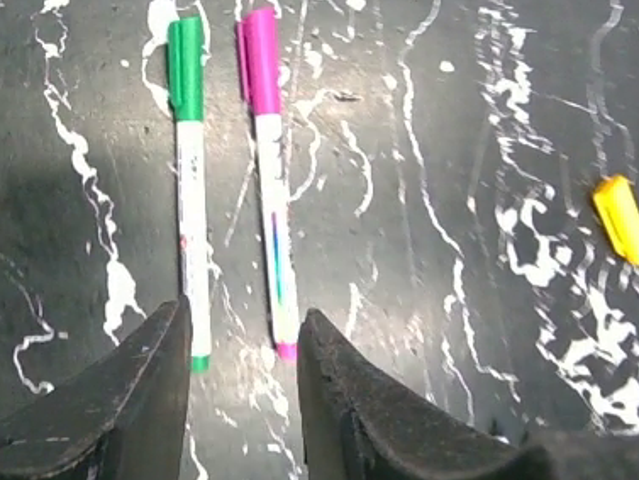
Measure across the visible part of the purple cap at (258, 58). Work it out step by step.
True size: about 4.1 cm
Opposite edges: (255, 10), (262, 115)
Apparent size = sqrt((262 - 255)^2 + (115 - 10)^2) = 105 px
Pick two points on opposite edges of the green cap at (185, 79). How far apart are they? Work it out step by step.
True size: about 3.8 cm
Opposite edges: (185, 19), (185, 119)
Apparent size = 119 - 19 = 100 px
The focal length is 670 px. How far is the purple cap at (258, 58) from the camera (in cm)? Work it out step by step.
Depth = focal length * true size / apparent size = 670 * 4.1 / 105 = 26.2 cm
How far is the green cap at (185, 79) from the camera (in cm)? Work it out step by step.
Depth = focal length * true size / apparent size = 670 * 3.8 / 100 = 25.5 cm
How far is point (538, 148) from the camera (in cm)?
29.9
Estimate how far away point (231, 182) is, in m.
0.273
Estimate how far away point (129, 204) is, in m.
0.266
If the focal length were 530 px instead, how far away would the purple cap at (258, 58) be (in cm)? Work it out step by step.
Depth = focal length * true size / apparent size = 530 * 4.1 / 105 = 20.7 cm
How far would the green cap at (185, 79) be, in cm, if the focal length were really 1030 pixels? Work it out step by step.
Depth = focal length * true size / apparent size = 1030 * 3.8 / 100 = 39.1 cm
